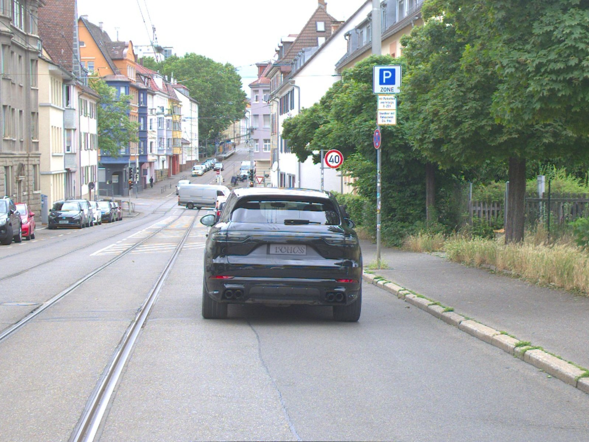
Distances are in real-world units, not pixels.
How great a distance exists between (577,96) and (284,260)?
412 cm

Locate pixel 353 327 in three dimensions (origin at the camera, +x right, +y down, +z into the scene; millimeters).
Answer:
(713, 1284, 15361)

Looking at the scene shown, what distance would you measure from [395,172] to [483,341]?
21620 mm

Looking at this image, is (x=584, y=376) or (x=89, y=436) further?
(x=584, y=376)

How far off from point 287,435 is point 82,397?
80.9 inches

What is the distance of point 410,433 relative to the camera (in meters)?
8.44

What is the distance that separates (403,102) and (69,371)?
16.1 meters

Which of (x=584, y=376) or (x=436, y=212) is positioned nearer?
(x=584, y=376)

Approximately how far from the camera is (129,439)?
26.0ft

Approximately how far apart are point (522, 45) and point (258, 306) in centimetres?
477

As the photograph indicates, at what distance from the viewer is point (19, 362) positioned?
1175 cm

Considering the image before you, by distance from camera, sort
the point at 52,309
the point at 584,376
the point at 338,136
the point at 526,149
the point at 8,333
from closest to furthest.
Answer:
1. the point at 584,376
2. the point at 8,333
3. the point at 52,309
4. the point at 526,149
5. the point at 338,136

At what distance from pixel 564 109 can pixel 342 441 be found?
339 inches

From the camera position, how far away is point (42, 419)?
8.58 m

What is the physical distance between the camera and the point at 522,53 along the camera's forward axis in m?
16.0

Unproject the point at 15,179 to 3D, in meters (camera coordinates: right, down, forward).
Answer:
(-14.89, -2.19, 67.30)

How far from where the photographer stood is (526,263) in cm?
2198

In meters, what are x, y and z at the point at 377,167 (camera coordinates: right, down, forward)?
(2.40, -1.54, 36.60)

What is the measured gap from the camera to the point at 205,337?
13826 mm

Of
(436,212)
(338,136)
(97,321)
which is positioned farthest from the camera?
(338,136)

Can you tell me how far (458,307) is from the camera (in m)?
17.6

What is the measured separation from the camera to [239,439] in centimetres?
798

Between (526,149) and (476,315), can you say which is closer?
(476,315)
